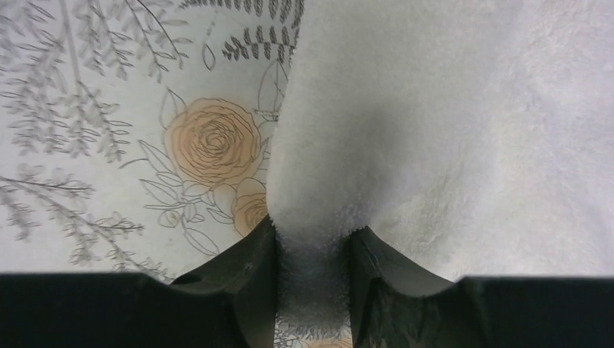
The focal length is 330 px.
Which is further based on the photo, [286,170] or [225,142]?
[225,142]

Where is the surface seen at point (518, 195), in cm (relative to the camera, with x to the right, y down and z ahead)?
(11.1, 1.1, 16.8)

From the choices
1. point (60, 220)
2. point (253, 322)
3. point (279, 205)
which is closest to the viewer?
point (253, 322)

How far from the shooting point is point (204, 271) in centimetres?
8.0

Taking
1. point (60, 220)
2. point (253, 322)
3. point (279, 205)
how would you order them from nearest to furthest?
1. point (253, 322)
2. point (279, 205)
3. point (60, 220)

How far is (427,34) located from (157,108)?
116mm

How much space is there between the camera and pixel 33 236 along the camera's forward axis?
0.14 metres

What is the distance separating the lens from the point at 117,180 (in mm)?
143

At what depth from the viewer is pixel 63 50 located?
12.4 cm

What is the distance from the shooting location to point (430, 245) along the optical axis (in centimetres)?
16.7

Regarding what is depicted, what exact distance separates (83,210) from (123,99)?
0.172 feet

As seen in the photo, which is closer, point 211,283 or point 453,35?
point 211,283

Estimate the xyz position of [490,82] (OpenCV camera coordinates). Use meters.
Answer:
(0.084, -0.042, 0.149)

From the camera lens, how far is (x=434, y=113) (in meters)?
0.15

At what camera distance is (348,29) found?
0.424 feet

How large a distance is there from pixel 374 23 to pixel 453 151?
0.232ft

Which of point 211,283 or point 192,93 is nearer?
point 211,283

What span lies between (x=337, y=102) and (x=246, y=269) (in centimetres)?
7.7

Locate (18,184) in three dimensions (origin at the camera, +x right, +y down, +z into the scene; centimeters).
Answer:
(-11.8, 0.4, 13.6)

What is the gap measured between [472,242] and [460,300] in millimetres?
158

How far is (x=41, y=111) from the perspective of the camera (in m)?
0.13

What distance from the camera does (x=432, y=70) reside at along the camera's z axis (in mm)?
141

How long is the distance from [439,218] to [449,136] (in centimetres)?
4.2
